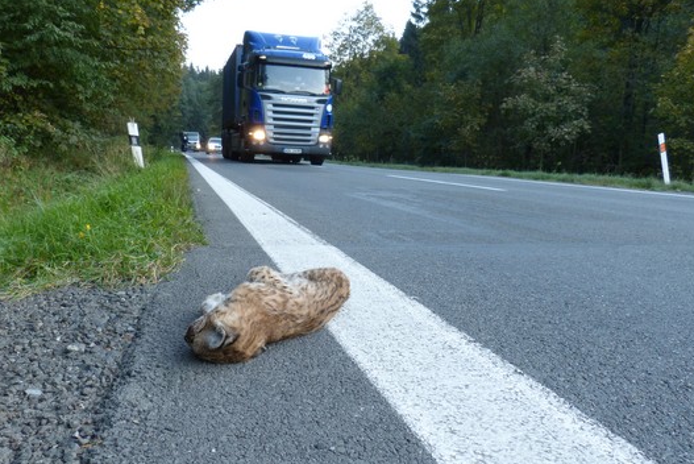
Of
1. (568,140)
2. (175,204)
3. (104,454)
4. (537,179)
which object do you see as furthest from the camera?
(568,140)

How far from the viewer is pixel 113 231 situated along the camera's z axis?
3.40 meters

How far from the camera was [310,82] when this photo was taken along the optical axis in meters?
17.9

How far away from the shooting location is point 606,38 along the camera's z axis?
29.9 m

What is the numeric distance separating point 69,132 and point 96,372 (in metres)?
9.79

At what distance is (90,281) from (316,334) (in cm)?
126

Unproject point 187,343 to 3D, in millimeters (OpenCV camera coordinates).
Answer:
(-548, 382, 1861)

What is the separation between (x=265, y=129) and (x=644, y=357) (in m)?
16.7

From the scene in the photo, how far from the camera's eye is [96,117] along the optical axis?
13.7m

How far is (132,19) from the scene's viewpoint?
30.8 ft

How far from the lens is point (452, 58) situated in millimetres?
36936

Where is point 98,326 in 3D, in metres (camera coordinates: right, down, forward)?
(-0.96, 0.36, 2.08)

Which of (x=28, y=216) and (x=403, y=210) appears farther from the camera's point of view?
(x=403, y=210)

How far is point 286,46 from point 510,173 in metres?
8.39

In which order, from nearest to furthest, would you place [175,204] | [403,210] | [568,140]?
[175,204] < [403,210] < [568,140]

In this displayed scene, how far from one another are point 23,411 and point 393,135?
50477mm

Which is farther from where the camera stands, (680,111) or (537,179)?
(680,111)

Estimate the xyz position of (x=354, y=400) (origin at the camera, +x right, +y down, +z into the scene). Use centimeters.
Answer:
(2, 48, 158)

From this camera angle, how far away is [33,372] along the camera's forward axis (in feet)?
5.48

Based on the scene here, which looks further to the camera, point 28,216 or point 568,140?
point 568,140

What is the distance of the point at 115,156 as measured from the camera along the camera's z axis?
1081cm

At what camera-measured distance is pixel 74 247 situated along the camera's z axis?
307 cm

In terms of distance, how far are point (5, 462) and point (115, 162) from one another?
9699mm
